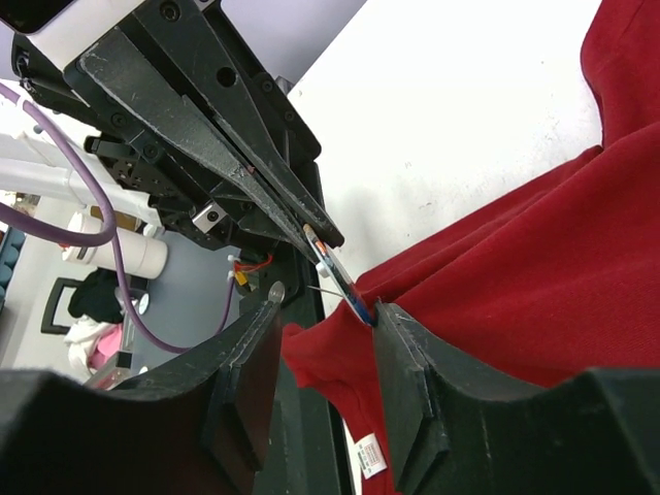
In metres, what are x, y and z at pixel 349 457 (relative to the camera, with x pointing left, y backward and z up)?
(-0.017, -0.323, -0.169)

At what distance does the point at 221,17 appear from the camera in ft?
0.613

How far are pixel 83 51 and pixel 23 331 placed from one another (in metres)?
2.362

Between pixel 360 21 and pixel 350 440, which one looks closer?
pixel 350 440

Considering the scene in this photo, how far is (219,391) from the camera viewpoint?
0.074 meters

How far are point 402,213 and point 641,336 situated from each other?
0.656ft

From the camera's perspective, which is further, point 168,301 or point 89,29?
point 168,301

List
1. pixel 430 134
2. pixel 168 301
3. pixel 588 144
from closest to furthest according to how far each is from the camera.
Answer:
pixel 588 144
pixel 430 134
pixel 168 301

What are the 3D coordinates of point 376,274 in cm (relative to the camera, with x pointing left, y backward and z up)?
(-4.1, -33.8, -2.4)

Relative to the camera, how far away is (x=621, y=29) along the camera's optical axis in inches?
10.22

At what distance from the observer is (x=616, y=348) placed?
20.4 cm

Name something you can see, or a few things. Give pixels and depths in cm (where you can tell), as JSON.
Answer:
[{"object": "brooch", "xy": [336, 275]}, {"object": "shirt label", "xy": [369, 455], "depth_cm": 30.1}]

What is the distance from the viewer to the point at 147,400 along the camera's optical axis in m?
0.045

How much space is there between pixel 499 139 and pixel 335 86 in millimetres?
275

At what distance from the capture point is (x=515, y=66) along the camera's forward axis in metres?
0.320

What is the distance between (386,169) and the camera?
0.397m

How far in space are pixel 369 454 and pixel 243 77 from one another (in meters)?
0.269

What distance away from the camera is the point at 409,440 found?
0.089 m
